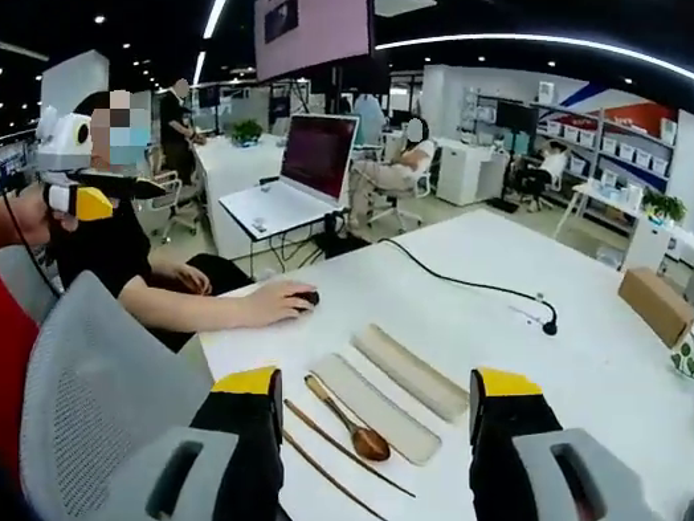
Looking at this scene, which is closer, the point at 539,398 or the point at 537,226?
the point at 539,398

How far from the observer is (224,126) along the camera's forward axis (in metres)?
4.09

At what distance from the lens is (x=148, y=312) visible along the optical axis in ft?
1.48

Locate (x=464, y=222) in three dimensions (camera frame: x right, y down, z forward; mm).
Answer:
(454, -148, 1015)

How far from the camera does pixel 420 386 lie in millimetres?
397

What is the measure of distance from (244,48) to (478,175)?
4.86m

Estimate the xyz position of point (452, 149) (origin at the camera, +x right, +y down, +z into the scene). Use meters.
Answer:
(1.424, -1.523, 3.423)

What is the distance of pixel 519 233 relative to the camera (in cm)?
94.5

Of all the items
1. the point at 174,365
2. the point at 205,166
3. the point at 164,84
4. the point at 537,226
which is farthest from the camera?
the point at 164,84

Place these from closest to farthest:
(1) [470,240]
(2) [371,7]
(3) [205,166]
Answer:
(2) [371,7] < (1) [470,240] < (3) [205,166]

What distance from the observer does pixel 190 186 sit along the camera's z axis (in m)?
2.78

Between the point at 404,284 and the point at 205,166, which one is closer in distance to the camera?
the point at 404,284

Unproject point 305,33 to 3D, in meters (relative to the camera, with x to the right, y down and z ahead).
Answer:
(-0.126, -0.589, 0.552)

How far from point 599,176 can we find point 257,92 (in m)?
6.69

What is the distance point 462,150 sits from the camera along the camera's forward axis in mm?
3304

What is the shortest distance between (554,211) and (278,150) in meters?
4.48

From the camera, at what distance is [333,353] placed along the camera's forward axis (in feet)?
1.56

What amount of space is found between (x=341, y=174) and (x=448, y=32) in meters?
4.98

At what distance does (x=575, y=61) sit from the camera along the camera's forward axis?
3.05 m

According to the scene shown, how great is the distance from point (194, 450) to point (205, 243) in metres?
2.77

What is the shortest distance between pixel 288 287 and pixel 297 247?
1963 mm

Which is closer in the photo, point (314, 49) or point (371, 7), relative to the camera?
point (371, 7)

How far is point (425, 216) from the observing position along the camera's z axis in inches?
124.06
